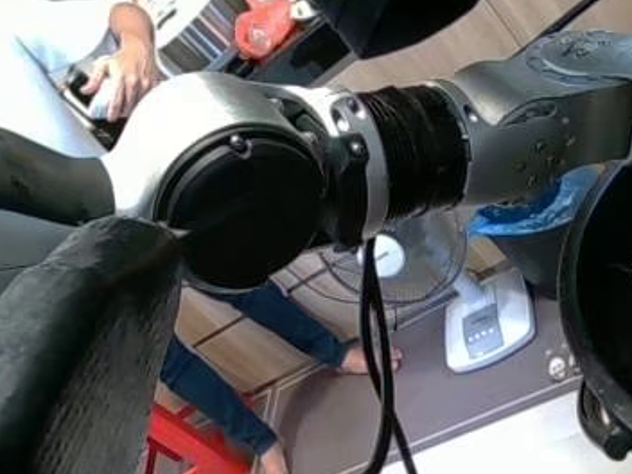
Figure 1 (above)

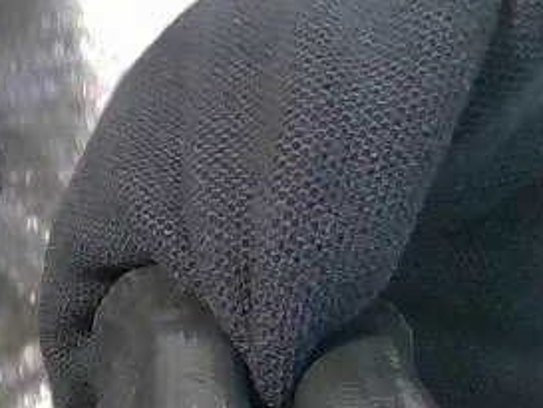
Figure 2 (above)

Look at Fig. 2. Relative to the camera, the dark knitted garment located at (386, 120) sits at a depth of 7.7 centimeters.
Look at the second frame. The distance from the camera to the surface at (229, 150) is 8.1 centimeters.
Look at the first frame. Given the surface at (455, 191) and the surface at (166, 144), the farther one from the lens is the surface at (455, 191).
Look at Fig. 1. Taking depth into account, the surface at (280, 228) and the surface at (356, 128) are 4.9 centimeters apart.
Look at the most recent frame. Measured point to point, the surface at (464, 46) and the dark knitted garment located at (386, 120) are 1.2 centimeters apart.
